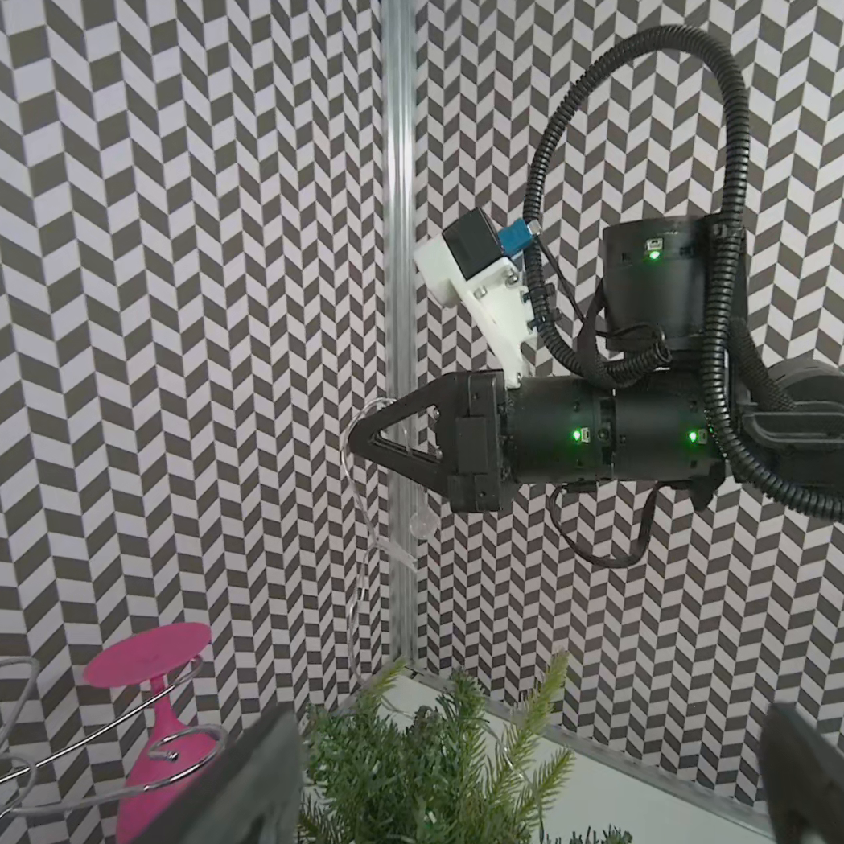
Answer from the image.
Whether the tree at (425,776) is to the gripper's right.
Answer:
no
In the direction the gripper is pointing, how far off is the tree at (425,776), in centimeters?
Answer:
9.3
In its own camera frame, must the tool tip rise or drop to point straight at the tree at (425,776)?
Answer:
down
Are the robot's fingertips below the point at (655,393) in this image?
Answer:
yes
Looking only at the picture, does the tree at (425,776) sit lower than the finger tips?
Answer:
yes
